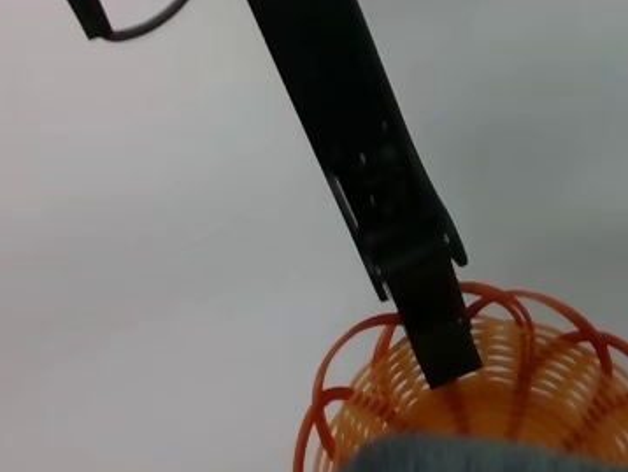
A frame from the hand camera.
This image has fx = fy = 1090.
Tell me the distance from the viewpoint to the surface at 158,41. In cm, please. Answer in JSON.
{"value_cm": 47.6}
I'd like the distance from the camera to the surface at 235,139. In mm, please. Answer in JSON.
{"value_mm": 465}
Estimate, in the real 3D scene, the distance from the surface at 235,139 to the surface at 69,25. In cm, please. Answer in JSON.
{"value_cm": 9.2}
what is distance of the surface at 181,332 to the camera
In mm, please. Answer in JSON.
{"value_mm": 453}
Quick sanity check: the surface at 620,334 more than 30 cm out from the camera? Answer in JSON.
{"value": true}
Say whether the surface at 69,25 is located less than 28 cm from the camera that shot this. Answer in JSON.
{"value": false}
